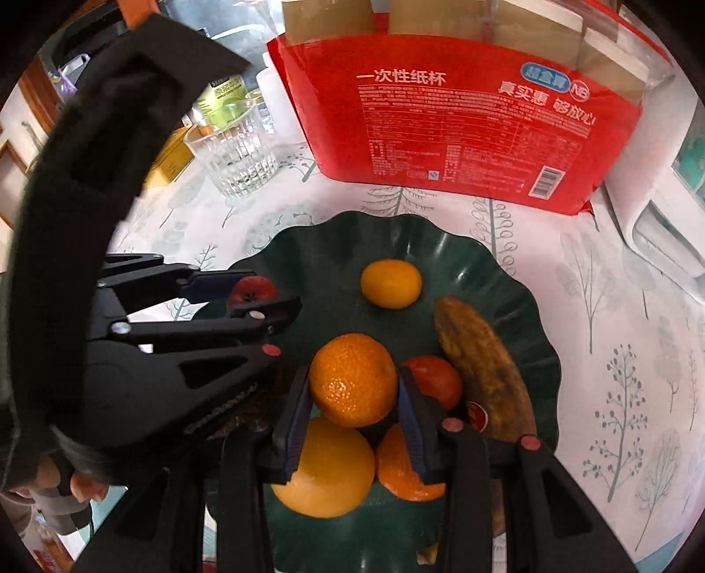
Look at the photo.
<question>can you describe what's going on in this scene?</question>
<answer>a black gripper is holding a small orange citrus fruit over a dark green scalloped dish with more fruit in it. the dish sits on a white tablecloth with a plant pattern, and behind it there's a red plastic package of paper cups and a clear glass.</answer>
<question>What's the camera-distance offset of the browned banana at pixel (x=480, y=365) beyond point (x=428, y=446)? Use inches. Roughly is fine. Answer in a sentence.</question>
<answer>The browned banana at pixel (x=480, y=365) sits 2 inches further back.</answer>
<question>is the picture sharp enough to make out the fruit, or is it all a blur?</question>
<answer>sharp enough, the fruit is clear</answer>
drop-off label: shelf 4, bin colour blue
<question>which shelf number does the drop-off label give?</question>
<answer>shelf 4</answer>
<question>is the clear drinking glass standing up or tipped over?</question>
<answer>the glass is standing upright.</answer>
